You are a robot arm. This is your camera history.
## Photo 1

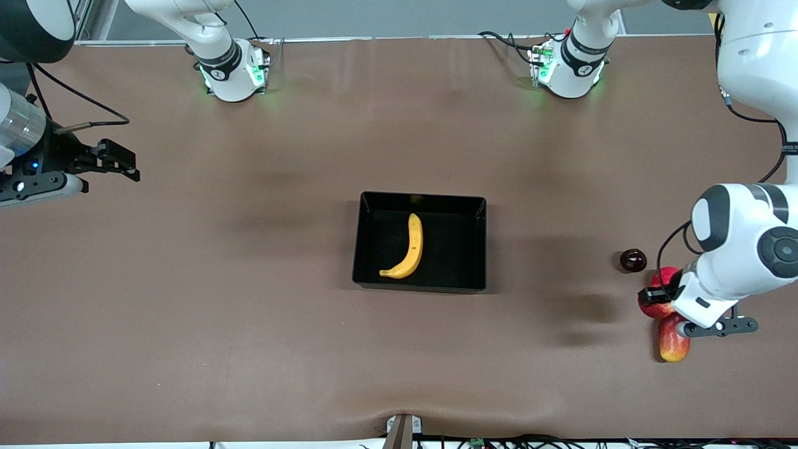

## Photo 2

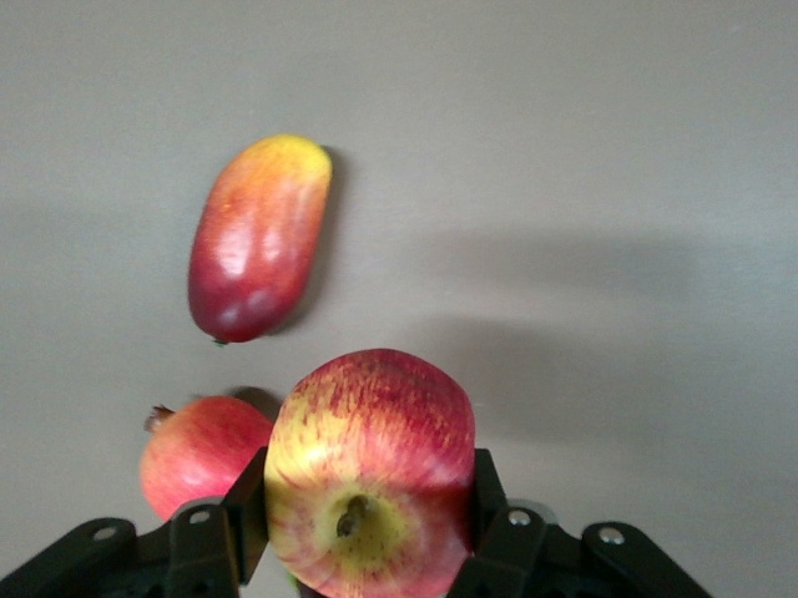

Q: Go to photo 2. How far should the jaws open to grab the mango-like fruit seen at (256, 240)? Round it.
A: About 0.06 meters
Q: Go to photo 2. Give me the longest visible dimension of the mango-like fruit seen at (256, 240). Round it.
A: About 0.12 meters
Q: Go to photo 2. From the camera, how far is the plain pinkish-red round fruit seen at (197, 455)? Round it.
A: About 0.25 meters
